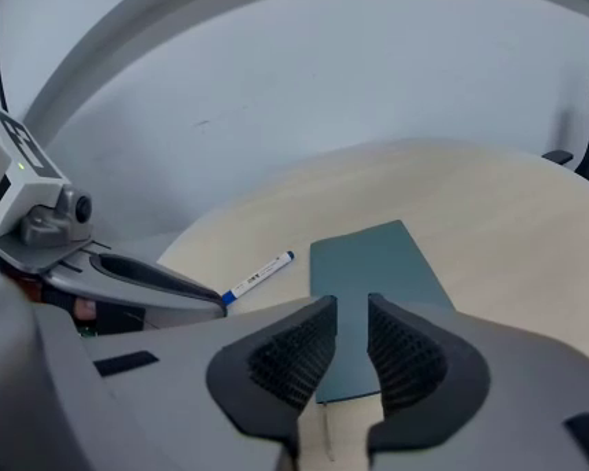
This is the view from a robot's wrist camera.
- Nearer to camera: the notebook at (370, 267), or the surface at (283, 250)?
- the notebook at (370, 267)
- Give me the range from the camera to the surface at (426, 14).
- 360 millimetres
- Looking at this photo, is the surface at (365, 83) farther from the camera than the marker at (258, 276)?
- yes
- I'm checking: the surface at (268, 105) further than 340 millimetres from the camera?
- yes
